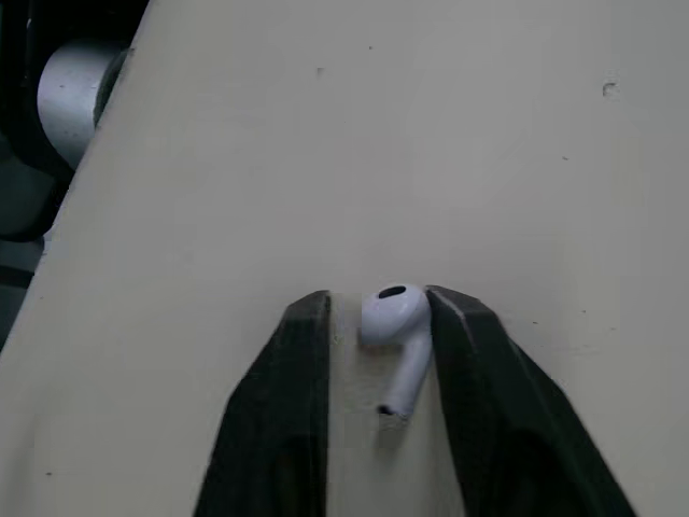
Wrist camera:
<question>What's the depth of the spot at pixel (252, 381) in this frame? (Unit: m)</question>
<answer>0.070 m.</answer>
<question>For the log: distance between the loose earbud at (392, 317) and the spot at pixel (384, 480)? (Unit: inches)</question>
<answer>1.4 in.</answer>
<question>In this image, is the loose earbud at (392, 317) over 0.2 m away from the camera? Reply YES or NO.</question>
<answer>NO.</answer>
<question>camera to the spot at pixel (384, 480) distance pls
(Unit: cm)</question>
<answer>9.1 cm.</answer>
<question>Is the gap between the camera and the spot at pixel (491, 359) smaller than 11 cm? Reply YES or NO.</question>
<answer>YES.</answer>
